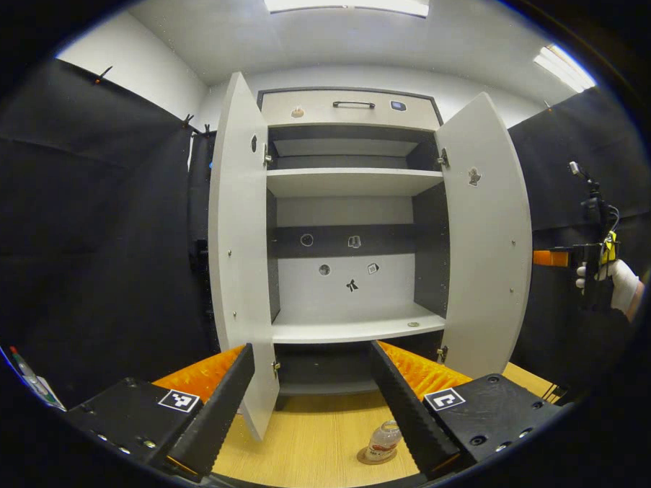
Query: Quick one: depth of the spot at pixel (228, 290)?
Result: 27.6 cm
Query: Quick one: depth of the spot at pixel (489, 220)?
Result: 36.2 cm
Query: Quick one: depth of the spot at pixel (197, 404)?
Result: 6.2 cm
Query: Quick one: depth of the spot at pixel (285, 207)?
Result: 72.4 cm
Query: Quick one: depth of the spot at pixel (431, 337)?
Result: 57.5 cm
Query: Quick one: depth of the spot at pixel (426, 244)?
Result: 66.7 cm
